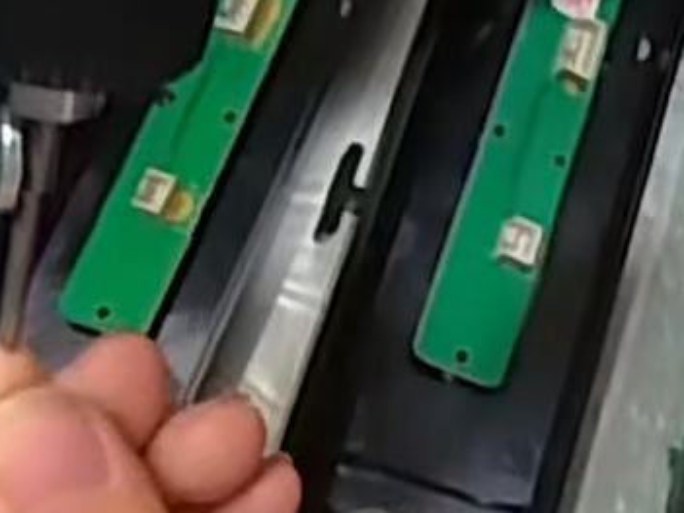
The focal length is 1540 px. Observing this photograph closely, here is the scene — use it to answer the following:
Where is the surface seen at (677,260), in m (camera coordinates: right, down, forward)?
(0.068, 0.001, 0.307)

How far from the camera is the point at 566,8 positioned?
309 mm

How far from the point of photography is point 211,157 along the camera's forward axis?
0.307m

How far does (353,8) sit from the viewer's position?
1.040ft

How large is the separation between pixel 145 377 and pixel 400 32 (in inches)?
5.34

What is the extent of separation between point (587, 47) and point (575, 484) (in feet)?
0.280

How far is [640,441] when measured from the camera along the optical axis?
0.295 meters

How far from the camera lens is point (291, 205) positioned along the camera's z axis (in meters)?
0.309

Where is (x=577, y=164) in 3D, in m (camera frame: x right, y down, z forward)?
(0.048, -0.019, 0.308)

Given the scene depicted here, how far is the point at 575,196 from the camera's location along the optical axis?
0.307 metres

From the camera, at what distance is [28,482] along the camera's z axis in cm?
19.0

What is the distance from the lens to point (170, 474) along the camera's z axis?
20.7cm

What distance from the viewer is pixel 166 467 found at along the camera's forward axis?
0.206m

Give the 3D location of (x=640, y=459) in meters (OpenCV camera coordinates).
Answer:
(0.058, 0.039, 0.293)
